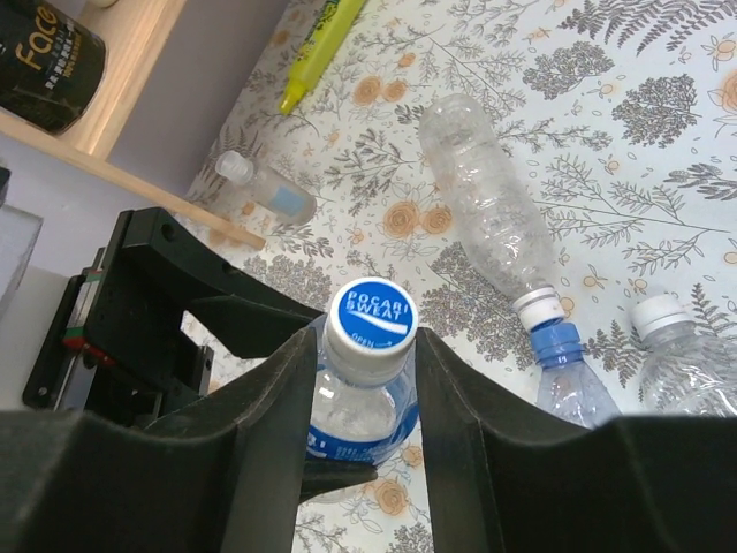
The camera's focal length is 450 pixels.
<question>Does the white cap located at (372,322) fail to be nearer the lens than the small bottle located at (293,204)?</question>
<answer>No.</answer>
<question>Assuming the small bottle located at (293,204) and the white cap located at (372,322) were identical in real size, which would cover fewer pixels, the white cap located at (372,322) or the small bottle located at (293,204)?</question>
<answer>The small bottle.</answer>
